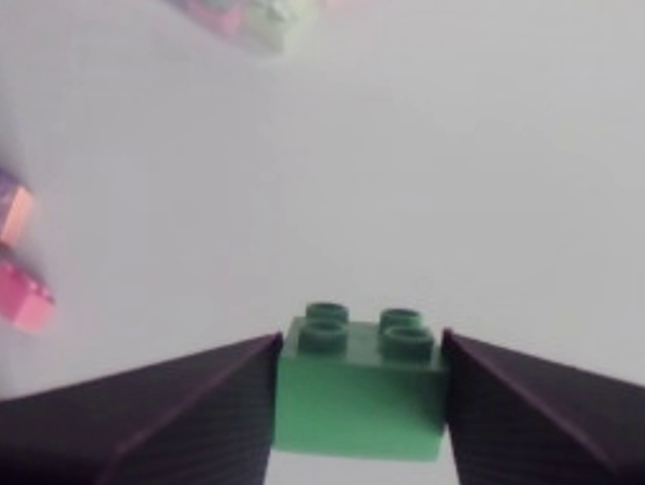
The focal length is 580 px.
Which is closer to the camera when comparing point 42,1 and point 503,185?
point 503,185

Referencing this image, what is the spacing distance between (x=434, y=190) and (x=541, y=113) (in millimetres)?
87

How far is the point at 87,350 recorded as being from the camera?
273 mm

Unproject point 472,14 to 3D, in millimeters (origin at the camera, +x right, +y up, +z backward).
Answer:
(95, 145, -340)

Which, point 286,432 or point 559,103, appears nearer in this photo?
point 286,432

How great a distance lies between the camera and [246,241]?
293 millimetres

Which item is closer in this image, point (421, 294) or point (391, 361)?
point (391, 361)

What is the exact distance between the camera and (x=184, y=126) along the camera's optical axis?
309 millimetres

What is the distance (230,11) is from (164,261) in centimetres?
13.6

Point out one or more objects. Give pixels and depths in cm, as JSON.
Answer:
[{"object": "green brick", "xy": [360, 391], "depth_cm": 9.8}]

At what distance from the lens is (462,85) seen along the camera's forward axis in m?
0.324

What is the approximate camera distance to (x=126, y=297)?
28.2 cm

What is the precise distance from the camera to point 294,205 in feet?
0.980

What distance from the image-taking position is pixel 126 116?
0.310 metres

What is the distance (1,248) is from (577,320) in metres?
0.314

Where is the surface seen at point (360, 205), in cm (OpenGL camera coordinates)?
(2.0, 1.9, -30.0)

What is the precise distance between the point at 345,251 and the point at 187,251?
3.16 inches

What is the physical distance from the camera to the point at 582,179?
0.310 m
